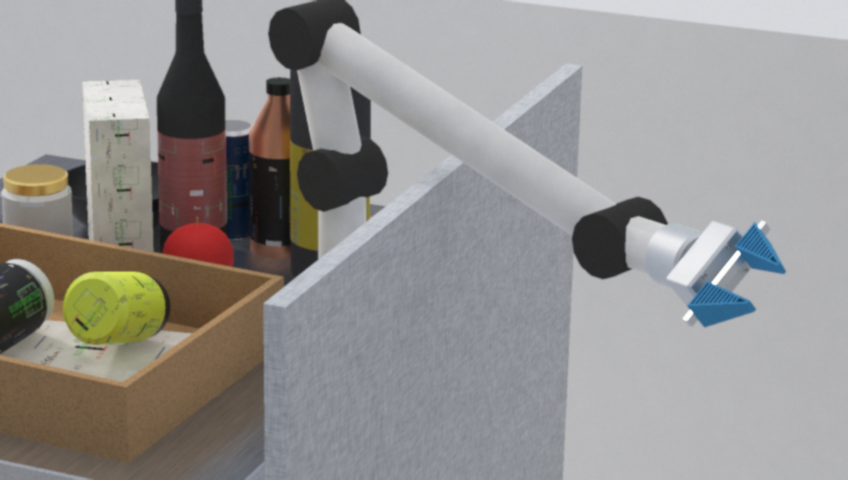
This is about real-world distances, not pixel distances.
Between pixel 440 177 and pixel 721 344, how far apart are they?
2.390 m

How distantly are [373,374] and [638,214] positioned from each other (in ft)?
0.934

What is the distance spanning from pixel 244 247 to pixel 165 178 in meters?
0.139

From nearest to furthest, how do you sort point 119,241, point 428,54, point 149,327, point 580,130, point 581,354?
point 149,327
point 119,241
point 581,354
point 580,130
point 428,54

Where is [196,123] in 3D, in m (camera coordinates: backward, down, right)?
(-2.297, -0.127, -0.249)

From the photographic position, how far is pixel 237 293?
2.147 m

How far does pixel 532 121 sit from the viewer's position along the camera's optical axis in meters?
2.267

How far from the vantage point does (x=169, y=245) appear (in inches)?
89.03

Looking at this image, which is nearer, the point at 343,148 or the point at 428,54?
the point at 343,148

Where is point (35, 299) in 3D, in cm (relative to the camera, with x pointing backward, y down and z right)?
(-208.4, 5.9, -38.6)

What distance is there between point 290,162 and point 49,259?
11.06 inches

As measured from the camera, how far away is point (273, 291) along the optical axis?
2.111 m

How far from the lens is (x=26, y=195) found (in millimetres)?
2284

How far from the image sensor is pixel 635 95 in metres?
6.002

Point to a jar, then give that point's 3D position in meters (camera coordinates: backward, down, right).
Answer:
(115, 307), at (-2.021, 0.065, -0.297)

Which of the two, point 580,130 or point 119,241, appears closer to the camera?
point 119,241

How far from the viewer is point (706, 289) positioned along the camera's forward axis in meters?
1.805

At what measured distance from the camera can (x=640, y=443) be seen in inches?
153.11
